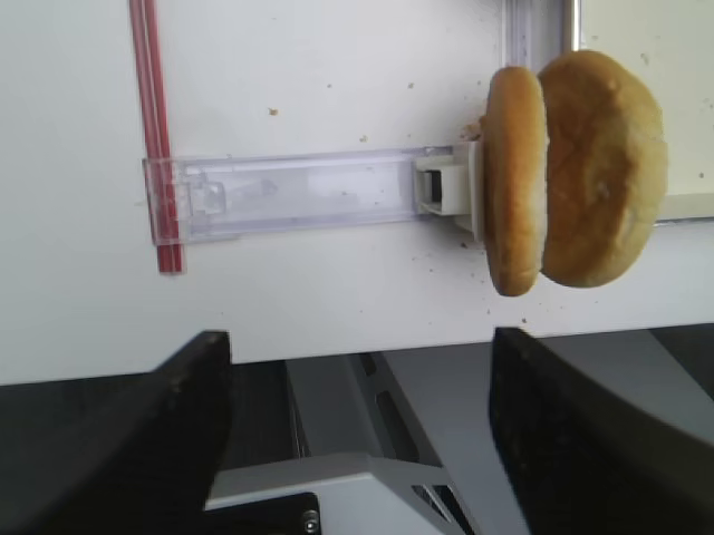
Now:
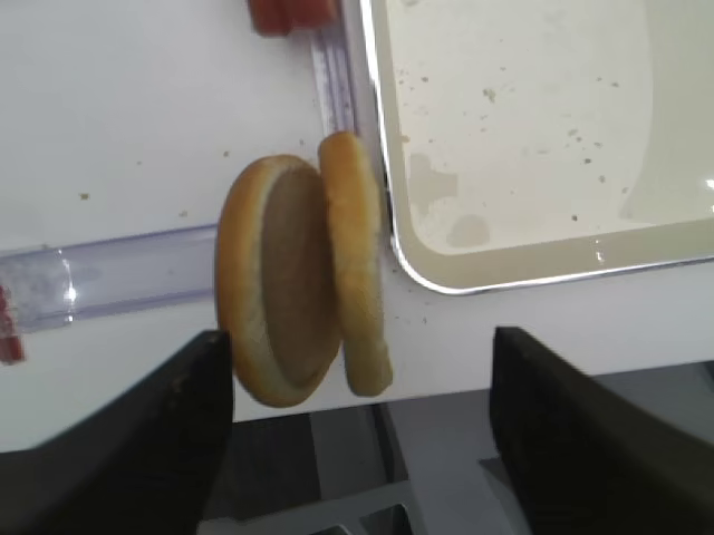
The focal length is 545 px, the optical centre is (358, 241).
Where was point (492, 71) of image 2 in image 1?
[646, 38]
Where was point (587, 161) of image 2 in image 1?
out of view
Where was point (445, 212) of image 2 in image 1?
hidden
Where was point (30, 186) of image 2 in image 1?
[225, 96]
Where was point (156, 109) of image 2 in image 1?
[356, 36]
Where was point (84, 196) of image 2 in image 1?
[272, 112]
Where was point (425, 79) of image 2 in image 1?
[593, 37]
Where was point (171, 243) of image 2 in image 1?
[348, 165]
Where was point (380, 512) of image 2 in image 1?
[436, 484]
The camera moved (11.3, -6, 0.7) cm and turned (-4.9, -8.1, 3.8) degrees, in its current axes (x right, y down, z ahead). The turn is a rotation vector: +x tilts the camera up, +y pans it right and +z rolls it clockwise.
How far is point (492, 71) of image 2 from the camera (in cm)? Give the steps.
Match in image 1: (646, 38)
Lens distortion: small
Without the rotation = (646, 38) rotated by (4.9, 8.1, -3.8) degrees = (750, -63)
Disparity in x = 750 - 492 = 258 px
Pixels from centre = 750 - 358 = 392 px
Depth = (focal length * move right - pixels from centre * move ahead) / disparity = (545 * 11.3 - 392 * 0.7) / 258 = (6158.5 - 274.4) / 258 = 5884.1 / 258 = 22.8 cm
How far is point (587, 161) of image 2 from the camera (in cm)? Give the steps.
Match in image 1: out of view, so can't triangulate
Estimated depth: about 23.9 cm
